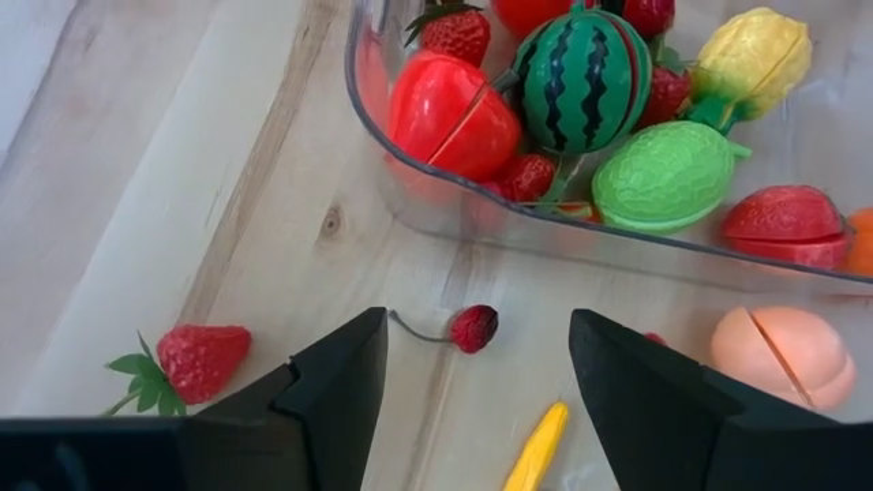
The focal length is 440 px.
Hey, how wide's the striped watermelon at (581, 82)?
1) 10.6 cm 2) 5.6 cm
2)
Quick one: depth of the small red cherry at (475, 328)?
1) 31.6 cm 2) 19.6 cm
2)
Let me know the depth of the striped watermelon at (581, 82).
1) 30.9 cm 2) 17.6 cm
2)
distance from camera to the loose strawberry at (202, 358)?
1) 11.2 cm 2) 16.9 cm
2)
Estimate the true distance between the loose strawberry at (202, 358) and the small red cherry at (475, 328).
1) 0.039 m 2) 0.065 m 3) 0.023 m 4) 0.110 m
4)
